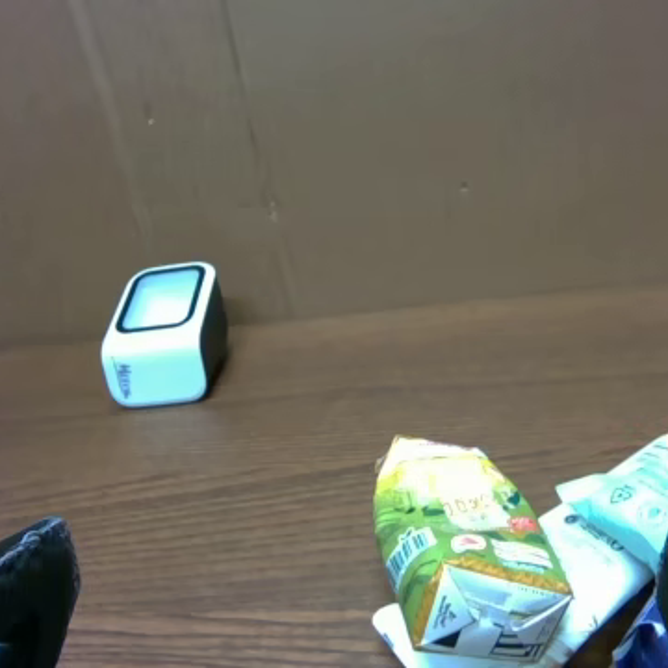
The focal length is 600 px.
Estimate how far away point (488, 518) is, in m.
0.279
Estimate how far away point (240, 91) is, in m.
0.566
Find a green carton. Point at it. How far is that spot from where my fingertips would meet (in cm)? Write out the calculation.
Where the fingertips would meet: pixel (362, 552), depth ~ 9.5 cm
Green carton: pixel (466, 546), depth ~ 24.1 cm
Ahead = object depth - fingertip depth = 24.1 - 9.5 = 14.6 cm
Right of the fingertips ~ 4.1 cm
Down from the fingertips ~ 5.1 cm
Straight-line distance = sqrt(ahead**2 + right**2 + down**2) = sqrt(14.6**2 + 4.1**2 + 5.1**2) = 16.0 cm
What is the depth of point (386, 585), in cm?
31.8
